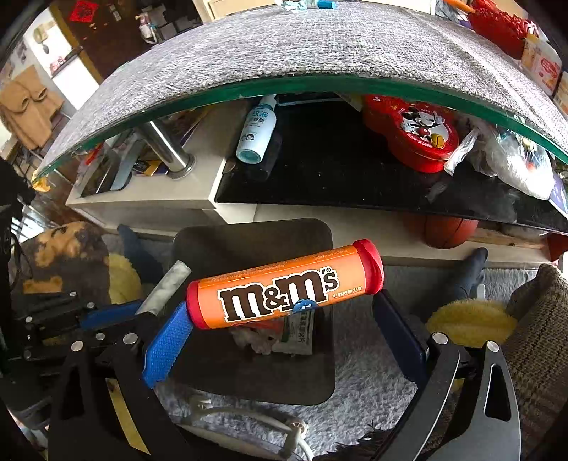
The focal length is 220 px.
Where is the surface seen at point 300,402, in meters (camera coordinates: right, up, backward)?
(0.016, -0.161, -0.162)

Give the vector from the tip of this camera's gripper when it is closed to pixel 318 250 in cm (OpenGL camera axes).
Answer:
(3.5, 1.9, -8.9)

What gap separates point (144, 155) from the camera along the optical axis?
0.350 metres

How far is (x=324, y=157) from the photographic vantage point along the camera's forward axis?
0.932 feet

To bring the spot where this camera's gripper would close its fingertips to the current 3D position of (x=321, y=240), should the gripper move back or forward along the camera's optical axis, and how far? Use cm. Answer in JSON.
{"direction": "forward", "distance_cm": 9.2}

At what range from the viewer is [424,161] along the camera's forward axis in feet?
0.752

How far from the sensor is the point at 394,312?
0.275 ft

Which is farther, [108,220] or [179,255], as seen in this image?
[108,220]

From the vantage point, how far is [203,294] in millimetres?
98

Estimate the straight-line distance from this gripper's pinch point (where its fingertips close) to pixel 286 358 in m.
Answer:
0.101

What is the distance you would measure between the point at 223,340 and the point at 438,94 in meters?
0.271

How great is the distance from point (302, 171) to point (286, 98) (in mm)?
157

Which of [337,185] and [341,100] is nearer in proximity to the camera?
[337,185]

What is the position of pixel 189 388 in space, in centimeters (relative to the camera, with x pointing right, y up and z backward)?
(-21.7, -35.8, -37.5)

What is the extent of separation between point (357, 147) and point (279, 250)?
0.610 feet

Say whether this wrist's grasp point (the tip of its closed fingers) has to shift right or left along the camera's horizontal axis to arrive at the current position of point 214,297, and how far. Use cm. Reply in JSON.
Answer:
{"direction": "left", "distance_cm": 3.4}

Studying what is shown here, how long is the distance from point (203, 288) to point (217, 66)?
15.1 centimetres

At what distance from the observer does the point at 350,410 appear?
1.027 feet

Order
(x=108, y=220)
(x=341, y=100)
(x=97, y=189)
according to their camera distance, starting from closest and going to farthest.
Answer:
(x=341, y=100) → (x=97, y=189) → (x=108, y=220)

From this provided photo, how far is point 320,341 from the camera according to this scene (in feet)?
0.607

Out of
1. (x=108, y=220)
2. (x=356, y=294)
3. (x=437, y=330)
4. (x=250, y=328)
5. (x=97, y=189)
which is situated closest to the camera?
(x=356, y=294)

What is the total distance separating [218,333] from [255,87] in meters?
0.223

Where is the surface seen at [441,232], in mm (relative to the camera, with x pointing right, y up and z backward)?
(246, 1, -277)

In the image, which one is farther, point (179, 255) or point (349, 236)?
point (349, 236)

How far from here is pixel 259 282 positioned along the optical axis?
100mm

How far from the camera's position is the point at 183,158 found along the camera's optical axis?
0.984ft

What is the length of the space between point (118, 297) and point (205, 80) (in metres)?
0.411
